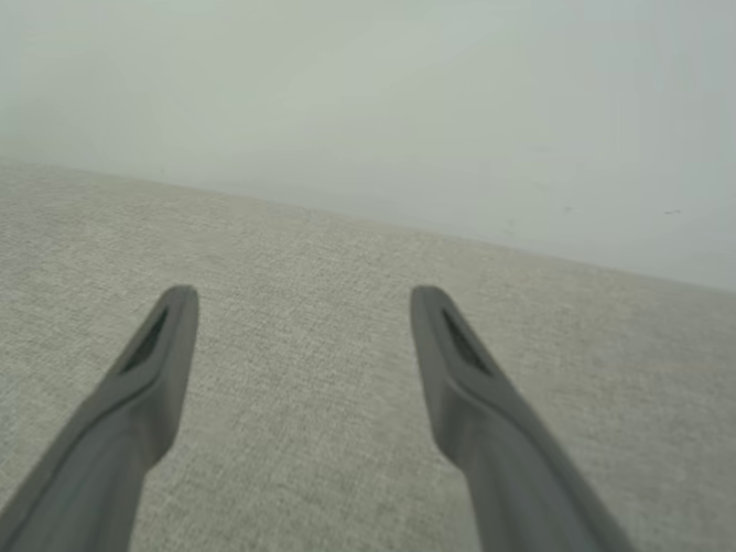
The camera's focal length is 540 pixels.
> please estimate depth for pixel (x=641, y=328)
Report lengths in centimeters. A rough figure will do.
24
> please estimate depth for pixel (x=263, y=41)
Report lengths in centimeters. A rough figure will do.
46
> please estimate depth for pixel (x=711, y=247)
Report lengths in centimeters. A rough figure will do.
43
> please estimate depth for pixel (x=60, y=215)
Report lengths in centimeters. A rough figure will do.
30
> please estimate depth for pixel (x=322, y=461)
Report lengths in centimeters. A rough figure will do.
16
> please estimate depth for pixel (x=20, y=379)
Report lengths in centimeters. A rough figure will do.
17
